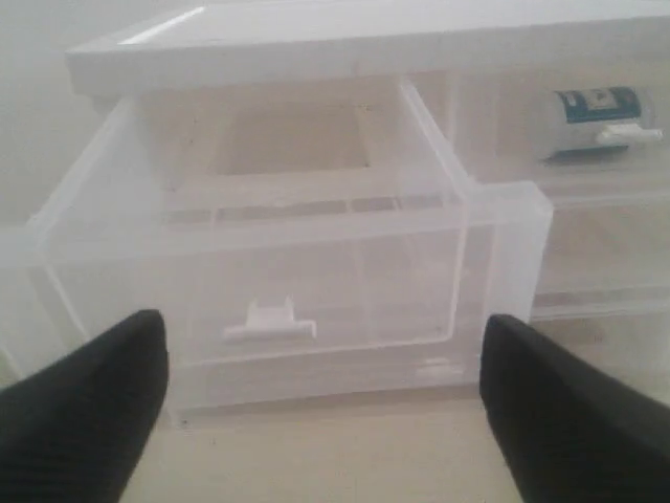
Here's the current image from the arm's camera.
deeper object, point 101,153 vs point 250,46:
Point 101,153
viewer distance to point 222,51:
0.230 m
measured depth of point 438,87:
0.253 m
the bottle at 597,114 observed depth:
0.275 m
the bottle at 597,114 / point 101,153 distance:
0.260 m
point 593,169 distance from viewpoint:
0.289 m
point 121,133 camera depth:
0.261 m
